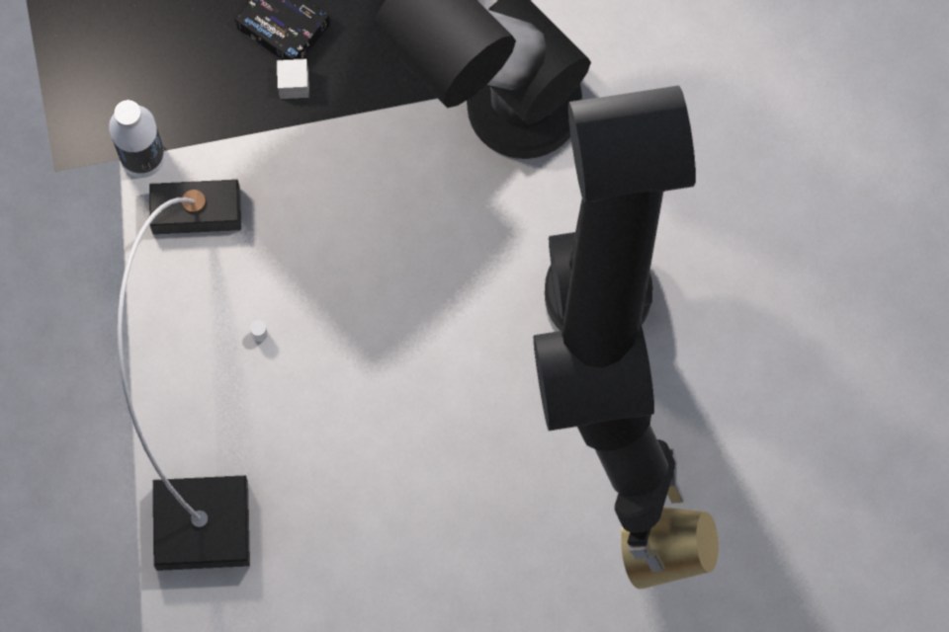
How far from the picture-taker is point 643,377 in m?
2.85

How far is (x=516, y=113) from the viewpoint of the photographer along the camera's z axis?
11.156ft

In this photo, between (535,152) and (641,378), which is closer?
(641,378)

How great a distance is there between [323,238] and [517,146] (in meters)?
0.26

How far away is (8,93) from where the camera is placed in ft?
14.73

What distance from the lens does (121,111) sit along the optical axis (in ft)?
11.18

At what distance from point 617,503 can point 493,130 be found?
69.1cm

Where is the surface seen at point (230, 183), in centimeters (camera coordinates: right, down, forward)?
(-29.1, -15.9, 349.7)

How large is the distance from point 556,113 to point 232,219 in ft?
1.34

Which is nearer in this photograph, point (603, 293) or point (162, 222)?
point (603, 293)

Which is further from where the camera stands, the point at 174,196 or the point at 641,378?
the point at 174,196

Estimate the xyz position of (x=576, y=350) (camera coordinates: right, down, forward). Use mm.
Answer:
(100, 33, 2853)

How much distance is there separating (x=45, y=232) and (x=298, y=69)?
1.00 meters

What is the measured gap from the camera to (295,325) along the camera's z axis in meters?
3.48

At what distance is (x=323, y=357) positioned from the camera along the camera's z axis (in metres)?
3.46

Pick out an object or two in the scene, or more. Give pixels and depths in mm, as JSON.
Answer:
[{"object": "bottle", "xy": [136, 139], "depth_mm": 3434}, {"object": "cup", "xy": [675, 548], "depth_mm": 3008}]

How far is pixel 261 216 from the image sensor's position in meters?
3.52

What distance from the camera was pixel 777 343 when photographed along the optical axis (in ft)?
11.36
